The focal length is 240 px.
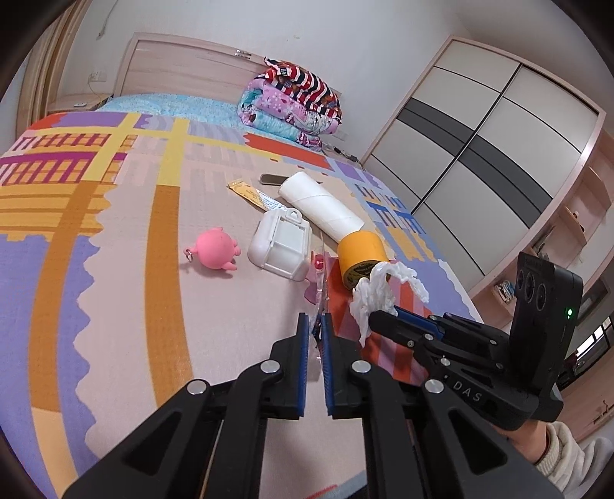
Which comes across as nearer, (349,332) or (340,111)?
(349,332)

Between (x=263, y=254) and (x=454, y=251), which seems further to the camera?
(x=454, y=251)

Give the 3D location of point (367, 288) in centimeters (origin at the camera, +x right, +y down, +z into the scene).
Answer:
(4.0, 1.9, 16.9)

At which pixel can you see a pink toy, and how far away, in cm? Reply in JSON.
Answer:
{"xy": [215, 250], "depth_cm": 15.1}

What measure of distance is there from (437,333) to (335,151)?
209.7 centimetres

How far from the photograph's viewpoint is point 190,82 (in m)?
1.157

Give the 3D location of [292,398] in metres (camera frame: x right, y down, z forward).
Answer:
(-0.007, 0.045, 0.068)

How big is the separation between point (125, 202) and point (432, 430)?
0.243 m

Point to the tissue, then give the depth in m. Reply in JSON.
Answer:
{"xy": [374, 295], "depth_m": 0.169}

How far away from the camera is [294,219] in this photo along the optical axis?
216mm

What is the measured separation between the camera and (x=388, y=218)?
0.415 metres

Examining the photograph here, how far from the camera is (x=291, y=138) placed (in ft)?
4.641

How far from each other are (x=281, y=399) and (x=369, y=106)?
93.77 inches

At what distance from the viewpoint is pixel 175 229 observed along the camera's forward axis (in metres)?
0.165

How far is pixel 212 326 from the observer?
5.32 inches

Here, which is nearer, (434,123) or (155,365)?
(155,365)

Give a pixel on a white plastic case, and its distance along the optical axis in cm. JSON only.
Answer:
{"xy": [279, 245], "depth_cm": 18.5}

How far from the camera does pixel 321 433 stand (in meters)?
0.120

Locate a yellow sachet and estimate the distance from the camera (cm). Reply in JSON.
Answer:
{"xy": [245, 191], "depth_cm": 24.0}

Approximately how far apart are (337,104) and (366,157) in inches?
36.85

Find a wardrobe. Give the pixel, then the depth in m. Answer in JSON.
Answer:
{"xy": [479, 153], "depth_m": 1.351}

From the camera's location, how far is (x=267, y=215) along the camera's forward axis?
0.211 meters
